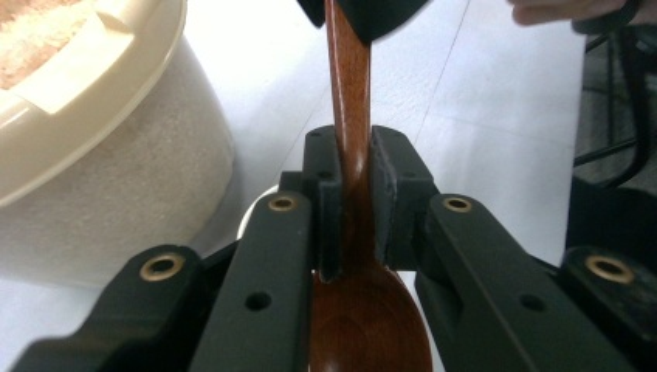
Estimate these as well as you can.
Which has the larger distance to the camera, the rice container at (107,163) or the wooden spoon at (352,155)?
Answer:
the rice container
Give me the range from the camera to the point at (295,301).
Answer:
about 5.2 centimetres
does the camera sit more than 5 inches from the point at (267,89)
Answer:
yes
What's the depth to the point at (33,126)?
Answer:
about 10.8 centimetres
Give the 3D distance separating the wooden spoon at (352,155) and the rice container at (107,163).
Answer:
about 11.1 centimetres
